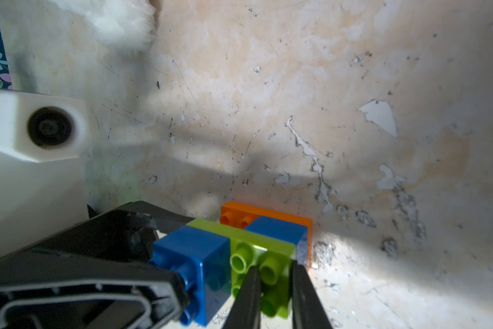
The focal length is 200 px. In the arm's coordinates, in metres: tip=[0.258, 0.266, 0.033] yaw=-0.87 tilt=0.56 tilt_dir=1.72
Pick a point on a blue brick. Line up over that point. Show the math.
Blue brick: pixel (194, 251)
Where the gripper would land: (271, 276)
Error right in the picture: about -0.029 m
Error up in the picture: about 0.013 m
Picture right, in the arm's axes = (cos(yaw), sin(yaw)) = (cos(-0.87), sin(-0.87)) = (0.645, -0.764)
Picture up, in the arm's axes = (-sin(yaw), cos(yaw)) = (0.764, 0.645)
Move = error right * picture right + error up * picture up = -0.029 * (0.645, -0.764) + 0.013 * (0.764, 0.645) = (-0.009, 0.031) m
Goal = tip + move = (0.258, 0.266) + (-0.009, 0.031) = (0.249, 0.297) m
Length of the move = sqrt((-0.009)^2 + 0.031^2) = 0.032 m
Lined up before the move (within 0.02 m)? 0.032 >= 0.02, so no
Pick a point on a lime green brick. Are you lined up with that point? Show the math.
Lime green brick: pixel (255, 249)
Where the gripper would land: (271, 276)
Error right in the picture: about -0.005 m
Error up in the picture: about 0.014 m
Picture right, in the arm's axes = (cos(yaw), sin(yaw)) = (cos(-0.87), sin(-0.87)) = (0.645, -0.764)
Picture up, in the arm's axes = (-sin(yaw), cos(yaw)) = (0.764, 0.645)
Move = error right * picture right + error up * picture up = -0.005 * (0.645, -0.764) + 0.014 * (0.764, 0.645) = (0.007, 0.013) m
Goal = tip + move = (0.258, 0.266) + (0.007, 0.013) = (0.265, 0.279) m
Length of the move = sqrt(0.007^2 + 0.013^2) = 0.015 m
Lined up (within 0.02 m)? 0.015 < 0.02, so yes
